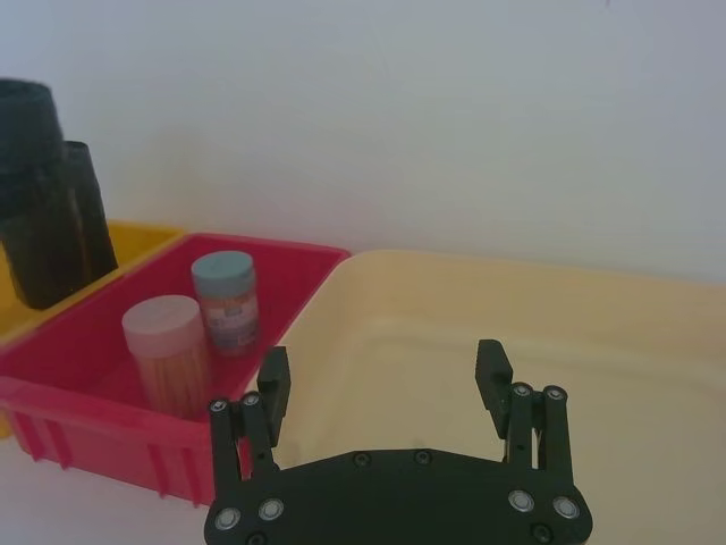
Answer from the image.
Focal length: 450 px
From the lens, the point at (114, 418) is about twenty-three centimetres away.
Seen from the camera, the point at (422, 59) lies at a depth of thirty-six centimetres.
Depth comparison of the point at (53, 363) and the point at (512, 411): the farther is the point at (53, 363).
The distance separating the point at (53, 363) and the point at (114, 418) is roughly twelve centimetres.
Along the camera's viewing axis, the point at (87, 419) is twenty-three centimetres out.
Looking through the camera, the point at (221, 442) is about thirteen centimetres away.
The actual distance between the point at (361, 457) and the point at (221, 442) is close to five centimetres.
